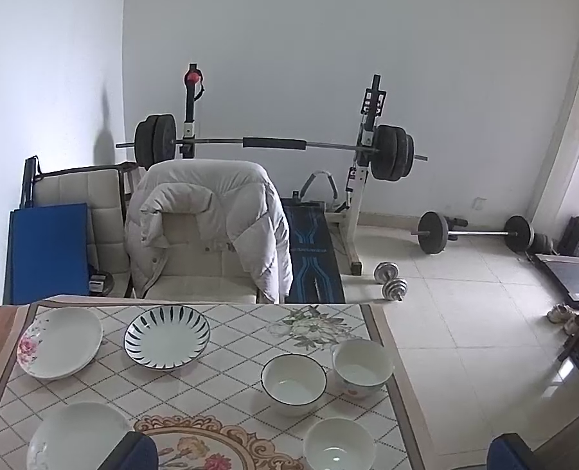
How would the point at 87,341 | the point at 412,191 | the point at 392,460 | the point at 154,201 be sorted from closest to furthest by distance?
the point at 392,460 → the point at 87,341 → the point at 154,201 → the point at 412,191

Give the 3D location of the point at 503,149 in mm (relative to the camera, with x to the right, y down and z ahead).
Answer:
(1489, -680, 2513)

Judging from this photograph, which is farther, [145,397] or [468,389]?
[468,389]

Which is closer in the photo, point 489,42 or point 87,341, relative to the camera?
point 87,341

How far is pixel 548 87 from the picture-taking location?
7.407 ft

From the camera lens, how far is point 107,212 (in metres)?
1.345

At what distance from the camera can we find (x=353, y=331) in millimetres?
824

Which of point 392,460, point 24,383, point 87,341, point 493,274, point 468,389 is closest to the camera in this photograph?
point 392,460

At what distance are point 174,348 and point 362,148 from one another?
5.513 feet

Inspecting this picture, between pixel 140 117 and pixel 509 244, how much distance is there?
9.082 feet

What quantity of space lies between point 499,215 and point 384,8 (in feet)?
5.760

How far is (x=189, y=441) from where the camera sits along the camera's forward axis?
57.1 cm

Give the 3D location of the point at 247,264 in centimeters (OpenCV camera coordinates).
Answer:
(-14.5, 9.8, 135.4)

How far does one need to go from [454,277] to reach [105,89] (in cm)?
235.4

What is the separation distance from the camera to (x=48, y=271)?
1.183m

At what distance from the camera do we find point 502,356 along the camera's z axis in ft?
5.736

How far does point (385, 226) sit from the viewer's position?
109.37 inches

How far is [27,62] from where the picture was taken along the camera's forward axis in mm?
1134

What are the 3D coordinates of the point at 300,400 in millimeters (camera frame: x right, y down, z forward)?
(17, 283, 638)

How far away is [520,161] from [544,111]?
0.443m

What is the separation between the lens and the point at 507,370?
1.666 metres

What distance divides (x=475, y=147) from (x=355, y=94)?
0.919 meters
